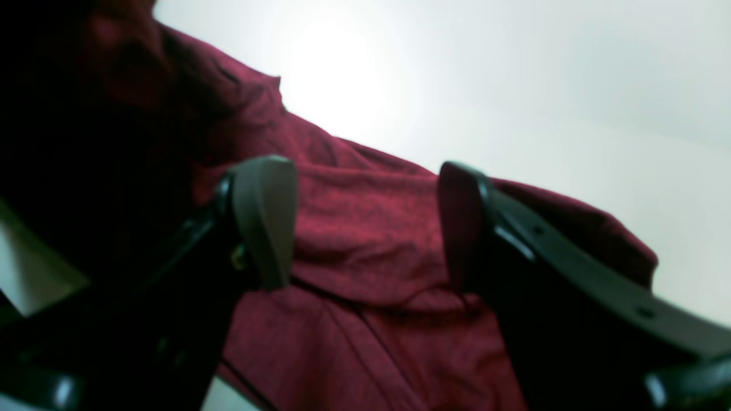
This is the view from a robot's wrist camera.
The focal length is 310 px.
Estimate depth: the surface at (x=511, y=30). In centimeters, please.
23.0 cm.

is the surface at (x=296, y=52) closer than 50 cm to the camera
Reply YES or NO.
YES

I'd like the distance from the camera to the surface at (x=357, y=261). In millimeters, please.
About 182 mm from the camera.

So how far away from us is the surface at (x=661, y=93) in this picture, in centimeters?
I'd say 22.4 cm.

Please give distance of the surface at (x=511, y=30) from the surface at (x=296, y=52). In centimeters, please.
Close to 15.8 cm.

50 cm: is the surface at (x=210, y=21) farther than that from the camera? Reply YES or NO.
NO

